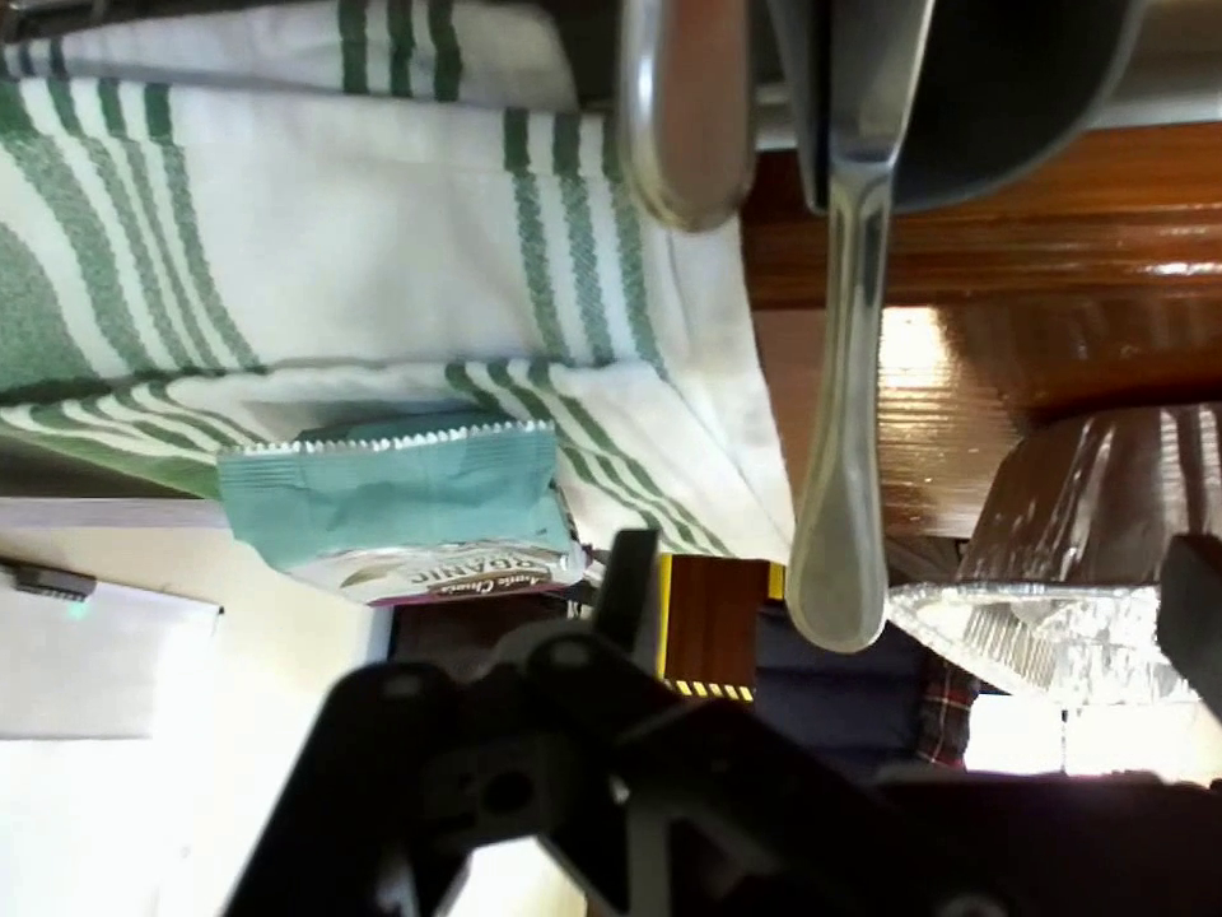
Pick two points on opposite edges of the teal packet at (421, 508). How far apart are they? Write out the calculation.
Actual span ≈ 8.9 cm
Edges: (231, 526), (562, 496)
Span in pixels = √((562 - 231)² + (526 - 496)²) = 332 px
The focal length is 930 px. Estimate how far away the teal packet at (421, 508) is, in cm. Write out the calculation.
Distance = focal length × actual span / span in pixels = 930 × 8.9 / 332 = 24.9 cm
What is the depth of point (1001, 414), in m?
0.292
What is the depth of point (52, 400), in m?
0.287
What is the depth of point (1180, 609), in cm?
15.2
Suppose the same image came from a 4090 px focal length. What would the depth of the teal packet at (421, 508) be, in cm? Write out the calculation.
Distance = focal length × actual span / span in pixels = 4090 × 8.9 / 332 = 109.6 cm
